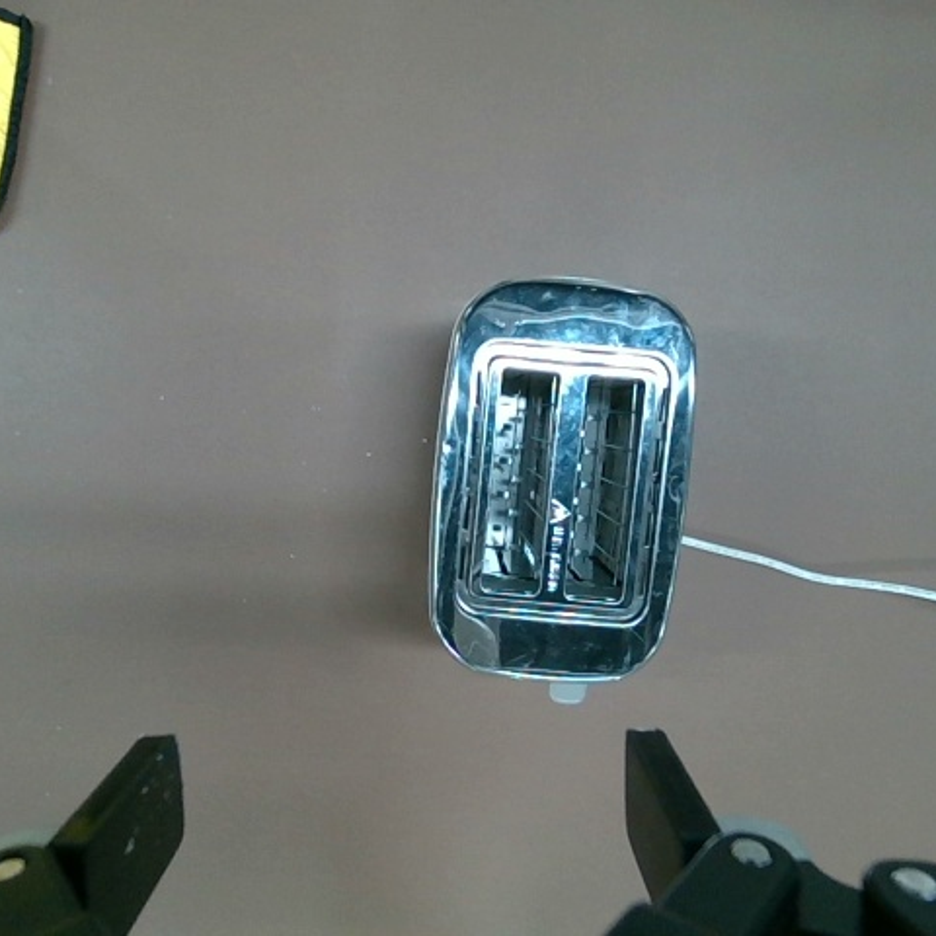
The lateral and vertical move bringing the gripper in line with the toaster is 8.4 cm right and 0.8 cm up.
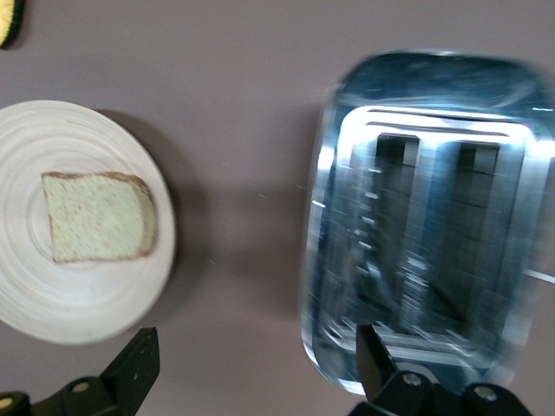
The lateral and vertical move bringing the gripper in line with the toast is 20.7 cm left and 2.3 cm up.
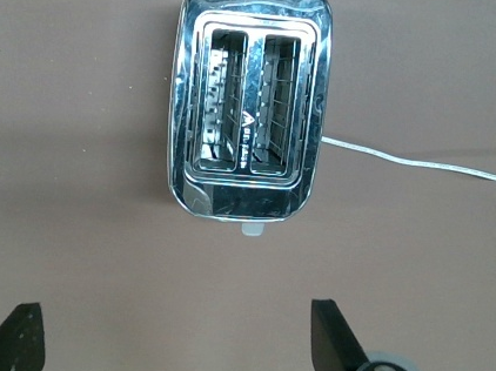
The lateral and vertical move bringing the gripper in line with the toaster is 5.6 cm right and 6.4 cm up.
